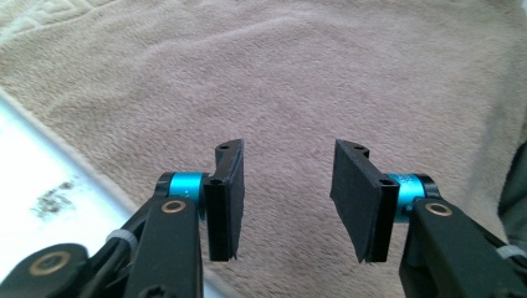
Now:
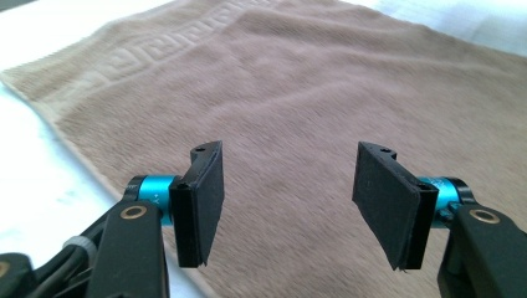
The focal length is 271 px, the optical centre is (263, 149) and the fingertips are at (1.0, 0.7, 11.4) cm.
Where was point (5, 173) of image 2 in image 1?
out of view
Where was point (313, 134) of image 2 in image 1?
[251, 64]
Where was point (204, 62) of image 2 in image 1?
[145, 6]
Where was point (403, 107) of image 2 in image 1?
[346, 37]
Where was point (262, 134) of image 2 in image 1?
[199, 67]
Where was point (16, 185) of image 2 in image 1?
out of view
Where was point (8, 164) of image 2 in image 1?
out of view
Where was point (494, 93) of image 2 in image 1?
[439, 21]
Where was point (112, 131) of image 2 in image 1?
[42, 72]
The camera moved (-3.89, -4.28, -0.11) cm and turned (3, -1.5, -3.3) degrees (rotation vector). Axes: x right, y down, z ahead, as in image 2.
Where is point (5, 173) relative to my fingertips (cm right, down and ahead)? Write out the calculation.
Same point in image 1: out of view, so can't triangulate
Depth ≈ 18.3 cm
Right of the camera ≈ -17.6 cm
Down from the camera ≈ 1.6 cm
Offset = (right, down, depth) - fingertips = (-17.6, 1.6, 18.3) - (1.0, 0.7, 11.4) = (-18.6, 0.9, 6.9) cm
Between the fingers? no
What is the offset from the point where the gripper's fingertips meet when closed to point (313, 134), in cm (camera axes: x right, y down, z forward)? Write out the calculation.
Same point in image 1: (251, 64)
Lens distortion: small
Without the rotation = (251, 64) rotated by (-3, 1.5, 3.3) degrees = (263, 79)
Disparity in y = 79 - 134 = -55 px
Pixels from centre = 79 - 149 = -70 px
Depth = (focal length · move down - pixels from centre · move ahead) / disparity = (271 · (-4.28) - (-70) · (-0.11)) / (-55) = (-1159.88 - 7.7) / (-55) = -1167.58 / (-55) = 21.2 cm
Right of the camera = (x - centre x) · depth / focal length = (313 - 263) · 21.2 / 271 = 3.9 cm
Down from the camera = (y - centre y) · depth / focal length = (134 - 149) · 21.2 / 271 = -1.2 cm
Offset = (right, down, depth) - fingertips = (3.9, -1.2, 21.2) - (1.0, 0.7, 11.4) = (2.9, -1.9, 9.8) cm
Between the fingers? no
